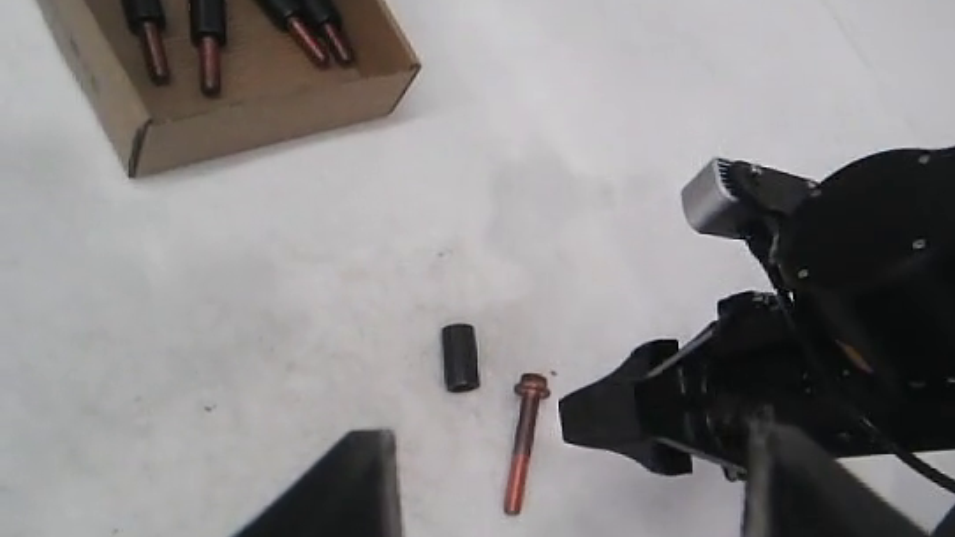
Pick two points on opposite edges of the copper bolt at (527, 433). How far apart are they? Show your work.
Real span ≈ 7.1 cm
Edge pixels: (520, 512), (533, 374)
Span in pixels = √((533 − 520)² + (512 − 374)²) = 139 px
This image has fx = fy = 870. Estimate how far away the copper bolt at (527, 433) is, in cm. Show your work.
Depth = focal length × real span / span in pixels = 870 × 7.1 / 139 = 44.4 cm
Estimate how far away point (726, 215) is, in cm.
35.5
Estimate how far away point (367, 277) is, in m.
0.459
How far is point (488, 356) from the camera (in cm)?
47.6
